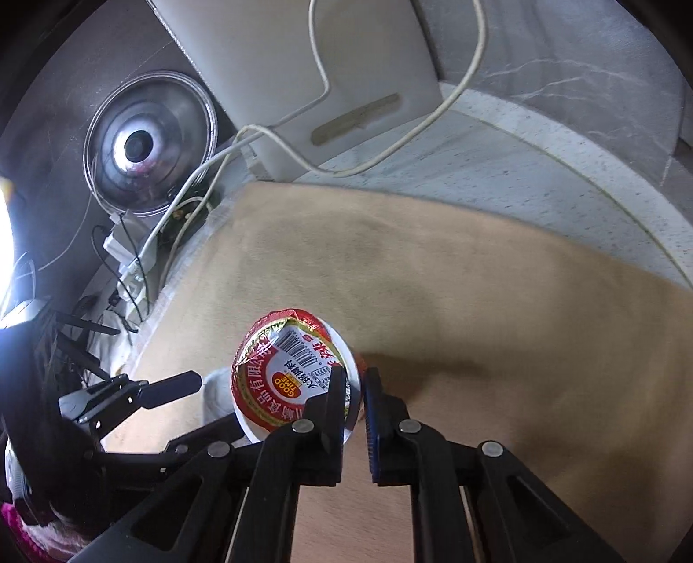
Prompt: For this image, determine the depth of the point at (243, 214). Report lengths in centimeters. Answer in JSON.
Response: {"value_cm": 31.2}

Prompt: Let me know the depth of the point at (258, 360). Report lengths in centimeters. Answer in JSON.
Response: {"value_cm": 12.8}

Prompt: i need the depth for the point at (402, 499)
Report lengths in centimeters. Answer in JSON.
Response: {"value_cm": 10.9}

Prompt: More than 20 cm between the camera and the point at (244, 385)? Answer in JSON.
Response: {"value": false}

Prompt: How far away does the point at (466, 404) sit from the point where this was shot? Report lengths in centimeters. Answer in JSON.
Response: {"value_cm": 12.8}

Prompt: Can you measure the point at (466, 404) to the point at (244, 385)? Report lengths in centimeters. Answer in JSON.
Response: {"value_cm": 12.1}

